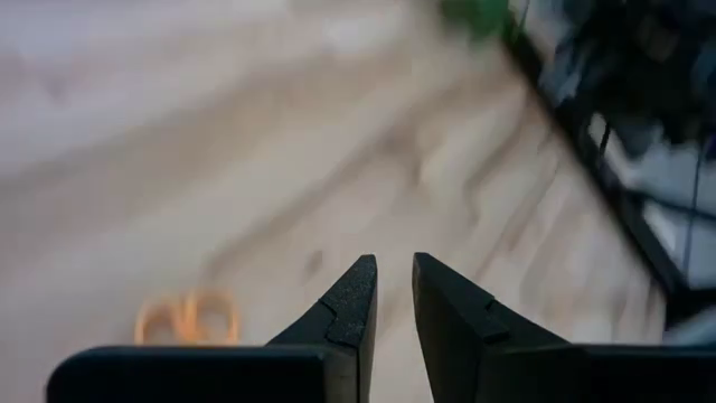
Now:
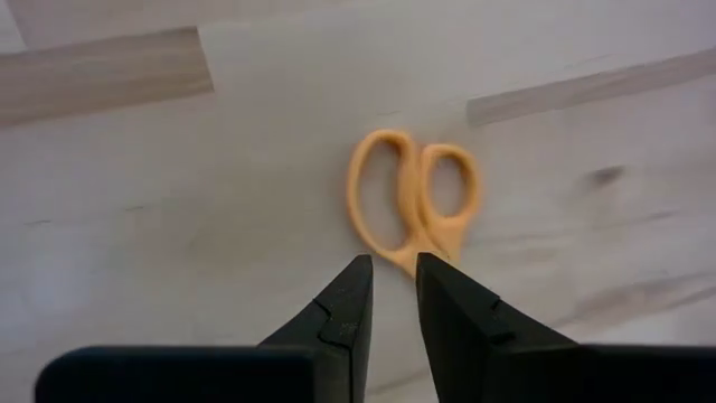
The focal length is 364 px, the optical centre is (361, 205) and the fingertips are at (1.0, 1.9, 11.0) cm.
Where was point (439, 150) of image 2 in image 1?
[196, 298]
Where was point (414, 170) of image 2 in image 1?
[184, 321]
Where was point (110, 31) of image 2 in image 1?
out of view
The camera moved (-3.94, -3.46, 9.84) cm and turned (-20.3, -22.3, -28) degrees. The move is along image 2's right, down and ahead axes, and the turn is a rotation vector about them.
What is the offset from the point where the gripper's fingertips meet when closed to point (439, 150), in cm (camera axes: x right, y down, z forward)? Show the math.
Match in image 1: (196, 298)
Lens distortion: small
Without the rotation = (196, 298) rotated by (20.3, 22.3, 28) degrees = (352, 120)
Parallax in x = 352 - 439 = -87 px
Pixels from centre = 352 - 361 = -9 px
Depth = (focal length * move right - pixels from centre * move ahead) / parallax = (364 * (-3.94) - (-9) * 9.84) / (-87) = (-1434.16 - (-88.56)) / (-87) = -1345.6 / (-87) = 15.5 cm
Right of the camera = (x - centre x) * depth / focal length = (439 - 361) * 15.5 / 364 = 3.3 cm
Down from the camera = (y - centre y) * depth / focal length = (150 - 205) * 15.5 / 364 = -2.3 cm
Offset = (right, down, depth) - fingertips = (3.3, -2.3, 15.5) - (1.0, 1.9, 11.0) = (2.3, -4.2, 4.5) cm
Between the fingers? no
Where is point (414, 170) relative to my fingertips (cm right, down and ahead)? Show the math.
Match in image 1: (184, 321)
Lens distortion: small
Without the rotation = (184, 321) rotated by (20.3, 22.3, 28) degrees = (336, 134)
Parallax in x = 336 - 414 = -78 px
Pixels from centre = 336 - 361 = -25 px
Depth = (focal length * move right - pixels from centre * move ahead) / parallax = (364 * (-3.94) - (-25) * 9.84) / (-78) = (-1434.16 - (-246)) / (-78) = -1188.16 / (-78) = 15.2 cm
Right of the camera = (x - centre x) * depth / focal length = (414 - 361) * 15.2 / 364 = 2.2 cm
Down from the camera = (y - centre y) * depth / focal length = (170 - 205) * 15.2 / 364 = -1.5 cm
Offset = (right, down, depth) - fingertips = (2.2, -1.5, 15.2) - (1.0, 1.9, 11.0) = (1.2, -3.4, 4.2) cm
Between the fingers? no
